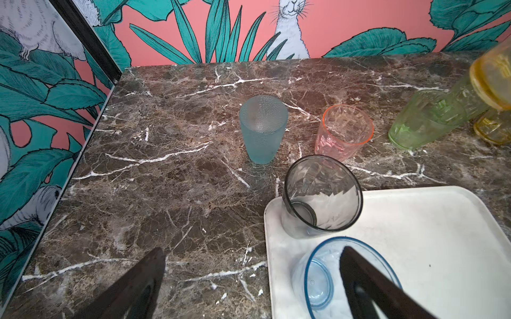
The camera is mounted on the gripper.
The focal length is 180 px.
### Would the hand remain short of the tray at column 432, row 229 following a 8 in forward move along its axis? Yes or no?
No.

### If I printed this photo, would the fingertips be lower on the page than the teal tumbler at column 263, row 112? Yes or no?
Yes.

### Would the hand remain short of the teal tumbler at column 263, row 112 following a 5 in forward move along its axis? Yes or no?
Yes.

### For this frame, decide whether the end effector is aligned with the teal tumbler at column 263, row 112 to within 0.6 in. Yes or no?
No.

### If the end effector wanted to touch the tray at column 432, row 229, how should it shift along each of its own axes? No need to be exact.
Right 31 cm, down 15 cm, forward 15 cm.

